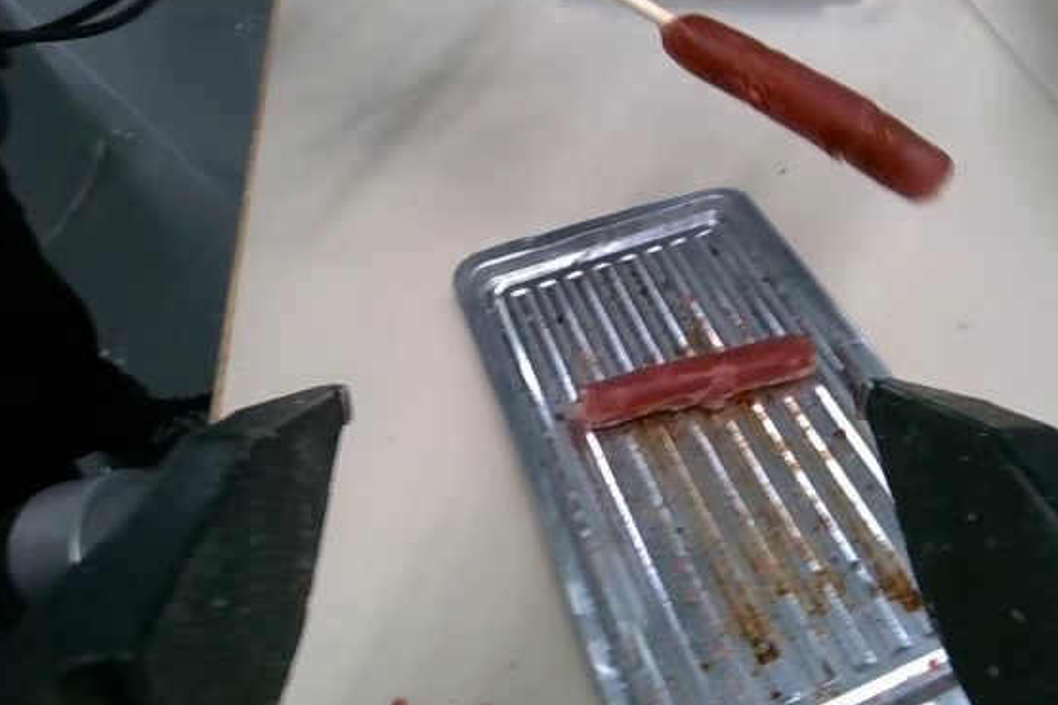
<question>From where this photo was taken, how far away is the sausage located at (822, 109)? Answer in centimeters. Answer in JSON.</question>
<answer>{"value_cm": 22.1}</answer>
